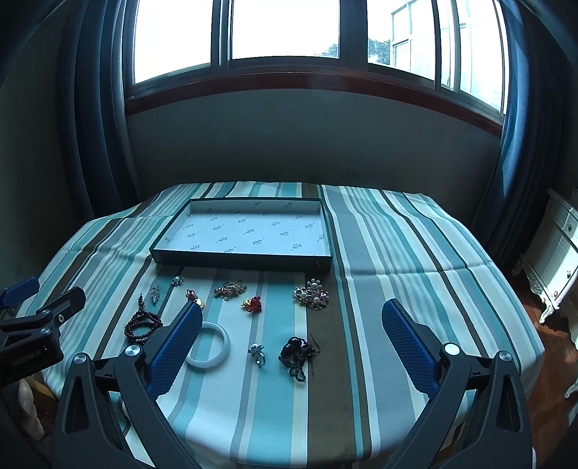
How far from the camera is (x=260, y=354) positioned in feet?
0.79

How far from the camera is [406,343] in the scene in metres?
0.08

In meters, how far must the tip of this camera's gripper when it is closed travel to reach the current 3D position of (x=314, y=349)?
0.15

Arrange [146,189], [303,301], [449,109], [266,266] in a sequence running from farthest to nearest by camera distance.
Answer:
[146,189], [449,109], [266,266], [303,301]

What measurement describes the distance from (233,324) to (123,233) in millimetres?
407

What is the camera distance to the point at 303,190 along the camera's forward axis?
2.177 feet

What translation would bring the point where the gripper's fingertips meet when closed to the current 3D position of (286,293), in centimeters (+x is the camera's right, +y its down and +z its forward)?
(-1.1, 4.1, 19.5)

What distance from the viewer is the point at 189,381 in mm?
203

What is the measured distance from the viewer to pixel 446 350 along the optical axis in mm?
60

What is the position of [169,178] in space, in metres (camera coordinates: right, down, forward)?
(-0.594, -0.306, 0.910)

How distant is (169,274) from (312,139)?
2.418 ft

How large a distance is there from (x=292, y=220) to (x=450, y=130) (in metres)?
0.92

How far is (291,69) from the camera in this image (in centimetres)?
69.1

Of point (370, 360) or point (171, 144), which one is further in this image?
point (171, 144)

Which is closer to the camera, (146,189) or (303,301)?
(303,301)

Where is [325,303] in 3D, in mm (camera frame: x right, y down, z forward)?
(46, 89, 304)

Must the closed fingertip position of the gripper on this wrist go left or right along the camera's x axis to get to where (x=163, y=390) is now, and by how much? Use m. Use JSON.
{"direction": "left", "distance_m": 0.050}

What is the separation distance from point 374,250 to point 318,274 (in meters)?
0.13

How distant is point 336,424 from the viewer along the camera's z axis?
0.560 ft

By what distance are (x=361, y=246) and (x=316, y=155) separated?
1.913ft

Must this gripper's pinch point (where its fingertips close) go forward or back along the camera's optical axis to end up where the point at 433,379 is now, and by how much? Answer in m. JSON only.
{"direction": "back", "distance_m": 0.074}

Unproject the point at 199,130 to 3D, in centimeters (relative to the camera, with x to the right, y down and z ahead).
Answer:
(-39.5, -47.5, 78.8)

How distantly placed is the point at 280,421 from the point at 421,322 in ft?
0.77

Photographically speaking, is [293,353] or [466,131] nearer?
[293,353]

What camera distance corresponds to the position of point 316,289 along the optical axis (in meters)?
0.31

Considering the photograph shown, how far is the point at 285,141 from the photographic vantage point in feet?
2.74

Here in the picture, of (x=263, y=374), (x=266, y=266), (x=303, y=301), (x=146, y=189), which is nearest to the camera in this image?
(x=263, y=374)
